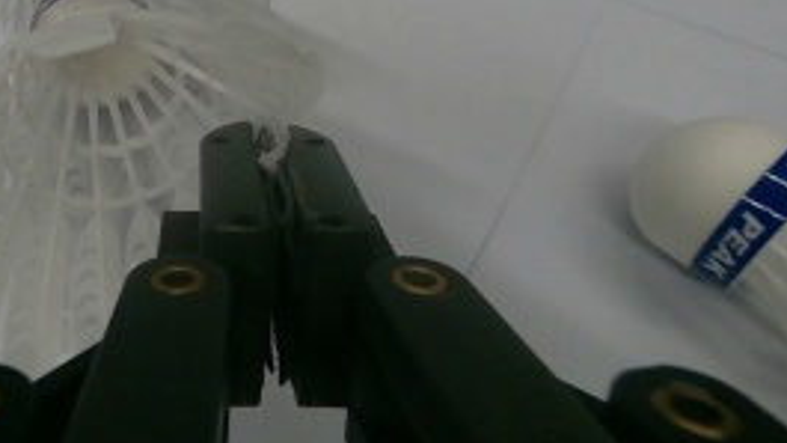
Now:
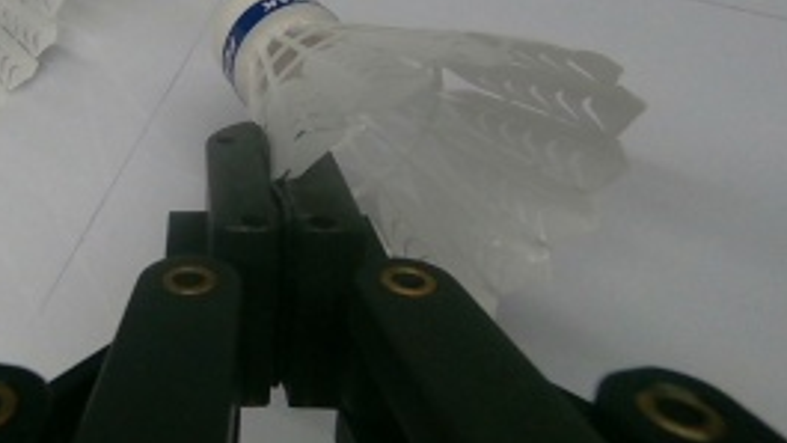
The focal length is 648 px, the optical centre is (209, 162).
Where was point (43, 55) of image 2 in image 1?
hidden
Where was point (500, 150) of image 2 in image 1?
out of view
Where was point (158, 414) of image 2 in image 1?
on the gripper
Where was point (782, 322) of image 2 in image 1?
out of view
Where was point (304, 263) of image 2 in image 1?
on the gripper
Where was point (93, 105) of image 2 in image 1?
hidden
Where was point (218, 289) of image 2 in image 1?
on the gripper
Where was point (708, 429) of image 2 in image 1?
on the gripper
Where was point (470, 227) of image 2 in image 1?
out of view
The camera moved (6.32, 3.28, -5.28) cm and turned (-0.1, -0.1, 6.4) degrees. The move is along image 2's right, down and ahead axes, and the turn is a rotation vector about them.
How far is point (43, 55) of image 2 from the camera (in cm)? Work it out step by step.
Same point in image 1: hidden, so can't triangulate
Depth by eye ≈ 18.6 cm
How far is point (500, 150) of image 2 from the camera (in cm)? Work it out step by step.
Same point in image 1: out of view, so can't triangulate
Depth by eye ≈ 11.8 cm
